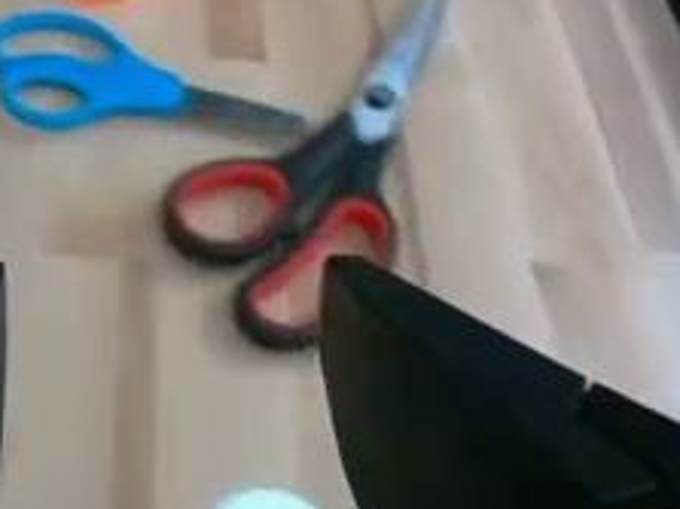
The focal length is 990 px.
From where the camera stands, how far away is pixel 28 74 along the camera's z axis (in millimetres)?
351

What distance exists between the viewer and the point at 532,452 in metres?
0.074

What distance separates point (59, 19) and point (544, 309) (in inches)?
8.03

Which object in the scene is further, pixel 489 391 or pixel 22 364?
pixel 22 364

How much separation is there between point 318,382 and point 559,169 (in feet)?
0.455

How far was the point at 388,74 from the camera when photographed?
15.65 inches

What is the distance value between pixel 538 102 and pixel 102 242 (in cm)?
19.0

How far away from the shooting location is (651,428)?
78 mm

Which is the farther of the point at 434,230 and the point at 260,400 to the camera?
the point at 434,230

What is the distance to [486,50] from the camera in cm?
43.1

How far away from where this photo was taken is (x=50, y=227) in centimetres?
32.6

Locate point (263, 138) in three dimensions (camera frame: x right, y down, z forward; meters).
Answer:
(-0.028, -0.043, 0.372)

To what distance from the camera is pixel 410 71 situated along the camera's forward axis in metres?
0.403

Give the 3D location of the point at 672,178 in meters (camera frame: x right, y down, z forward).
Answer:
(0.122, -0.030, 0.416)

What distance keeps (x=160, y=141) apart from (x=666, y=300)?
183 mm

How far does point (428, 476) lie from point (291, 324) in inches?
9.32

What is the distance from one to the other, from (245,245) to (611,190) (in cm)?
14.9

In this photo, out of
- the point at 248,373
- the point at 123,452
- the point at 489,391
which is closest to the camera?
the point at 489,391

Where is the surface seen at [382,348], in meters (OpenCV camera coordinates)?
(0.003, 0.008, 0.095)

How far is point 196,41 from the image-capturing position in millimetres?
390

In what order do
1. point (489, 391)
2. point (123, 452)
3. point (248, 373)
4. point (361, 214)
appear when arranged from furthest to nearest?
point (361, 214)
point (248, 373)
point (123, 452)
point (489, 391)

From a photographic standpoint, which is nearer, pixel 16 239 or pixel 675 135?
pixel 16 239

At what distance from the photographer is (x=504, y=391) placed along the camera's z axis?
3.21 inches
